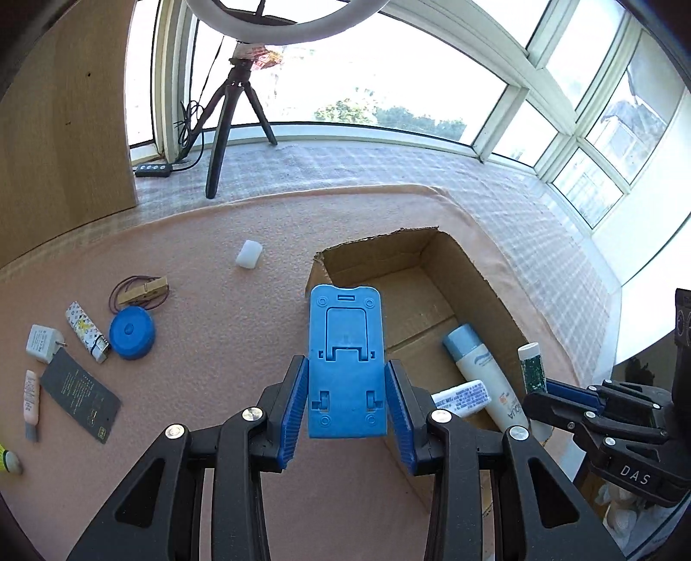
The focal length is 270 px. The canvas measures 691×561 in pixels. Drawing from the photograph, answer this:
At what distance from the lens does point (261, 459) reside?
0.211 ft

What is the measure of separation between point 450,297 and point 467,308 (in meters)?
0.026

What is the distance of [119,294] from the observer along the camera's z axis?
0.201m

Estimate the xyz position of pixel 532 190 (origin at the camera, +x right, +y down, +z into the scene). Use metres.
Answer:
(0.771, -0.433, 0.843)

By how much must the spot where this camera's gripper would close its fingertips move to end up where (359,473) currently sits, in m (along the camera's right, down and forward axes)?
(0.011, 0.115, 0.055)

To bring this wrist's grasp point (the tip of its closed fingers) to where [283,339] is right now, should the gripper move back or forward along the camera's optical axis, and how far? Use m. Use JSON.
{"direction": "forward", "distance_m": 0.104}

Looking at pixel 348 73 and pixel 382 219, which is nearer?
pixel 382 219

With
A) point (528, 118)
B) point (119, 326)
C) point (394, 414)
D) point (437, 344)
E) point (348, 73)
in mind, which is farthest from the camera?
point (528, 118)

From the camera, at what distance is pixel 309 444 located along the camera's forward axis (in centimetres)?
19.0

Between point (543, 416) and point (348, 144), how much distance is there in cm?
56.1

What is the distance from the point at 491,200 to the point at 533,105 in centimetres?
60.6

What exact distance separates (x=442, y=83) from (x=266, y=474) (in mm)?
830

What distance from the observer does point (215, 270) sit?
252mm

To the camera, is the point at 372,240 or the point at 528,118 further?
the point at 528,118

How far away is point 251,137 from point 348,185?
212 mm

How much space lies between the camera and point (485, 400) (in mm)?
182

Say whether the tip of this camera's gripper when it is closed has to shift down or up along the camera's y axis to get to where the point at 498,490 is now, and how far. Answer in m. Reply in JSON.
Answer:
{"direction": "down", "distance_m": 0.024}

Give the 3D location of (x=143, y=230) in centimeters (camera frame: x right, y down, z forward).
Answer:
(-25.0, -7.8, 24.9)

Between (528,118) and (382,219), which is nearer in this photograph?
(382,219)

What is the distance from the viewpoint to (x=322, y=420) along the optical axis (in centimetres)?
11.0

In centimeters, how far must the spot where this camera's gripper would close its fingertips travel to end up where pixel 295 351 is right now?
11.3

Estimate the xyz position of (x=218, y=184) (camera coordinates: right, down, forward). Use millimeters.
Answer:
(-177, -151, 312)

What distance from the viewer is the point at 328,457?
0.614ft

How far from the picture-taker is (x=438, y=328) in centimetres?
28.6

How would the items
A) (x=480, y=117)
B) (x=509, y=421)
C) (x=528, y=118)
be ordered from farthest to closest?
(x=528, y=118)
(x=480, y=117)
(x=509, y=421)

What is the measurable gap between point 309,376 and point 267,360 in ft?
0.383

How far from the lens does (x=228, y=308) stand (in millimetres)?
235
